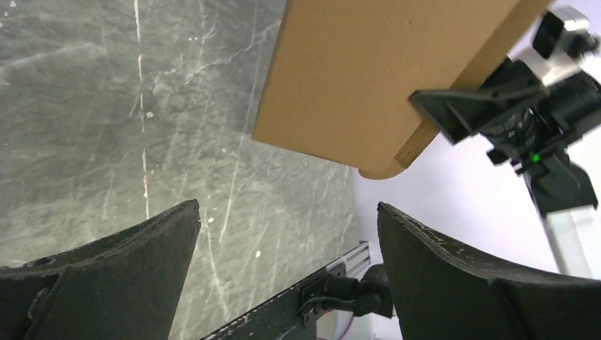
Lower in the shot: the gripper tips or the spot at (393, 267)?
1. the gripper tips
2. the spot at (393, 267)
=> 2
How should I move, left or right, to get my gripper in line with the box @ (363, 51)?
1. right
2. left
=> 1
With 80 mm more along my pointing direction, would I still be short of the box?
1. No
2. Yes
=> 2
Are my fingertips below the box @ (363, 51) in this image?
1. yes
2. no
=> 1
